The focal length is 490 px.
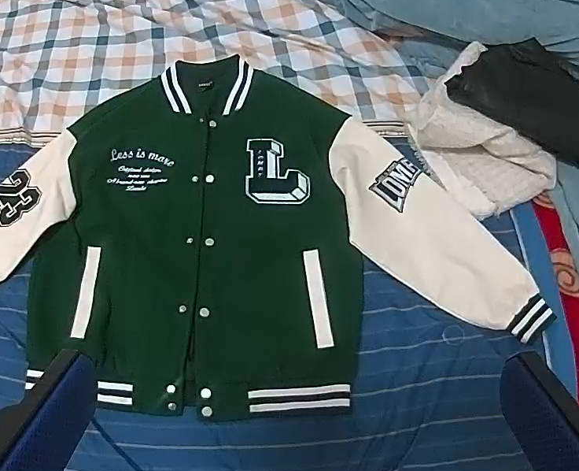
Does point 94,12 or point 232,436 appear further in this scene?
point 94,12

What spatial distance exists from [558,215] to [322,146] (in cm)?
52.8

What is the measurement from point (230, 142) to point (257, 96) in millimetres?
122

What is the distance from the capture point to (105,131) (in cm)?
92.7

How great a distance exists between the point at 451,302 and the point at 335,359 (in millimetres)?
236

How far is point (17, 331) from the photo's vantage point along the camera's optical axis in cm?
76.0

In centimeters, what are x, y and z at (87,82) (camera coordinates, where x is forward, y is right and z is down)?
(100.6, -47.5, -35.3)

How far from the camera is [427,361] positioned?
77.9 cm

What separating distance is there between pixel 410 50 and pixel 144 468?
103.3 cm

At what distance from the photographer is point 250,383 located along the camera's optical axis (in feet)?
2.486

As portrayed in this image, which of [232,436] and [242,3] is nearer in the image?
[232,436]

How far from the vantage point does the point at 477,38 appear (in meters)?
0.942

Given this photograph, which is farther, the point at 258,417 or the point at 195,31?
the point at 195,31

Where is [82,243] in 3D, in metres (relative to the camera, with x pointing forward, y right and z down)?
(0.847, -0.394, 0.018)

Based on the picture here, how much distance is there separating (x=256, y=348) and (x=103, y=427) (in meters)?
0.294

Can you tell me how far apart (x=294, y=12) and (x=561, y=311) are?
35.19 inches

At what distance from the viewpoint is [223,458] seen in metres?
0.699

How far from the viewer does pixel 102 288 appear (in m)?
0.813

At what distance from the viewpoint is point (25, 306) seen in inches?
30.81

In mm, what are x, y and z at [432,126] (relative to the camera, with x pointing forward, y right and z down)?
(911, 286, -218)

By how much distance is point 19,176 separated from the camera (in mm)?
885
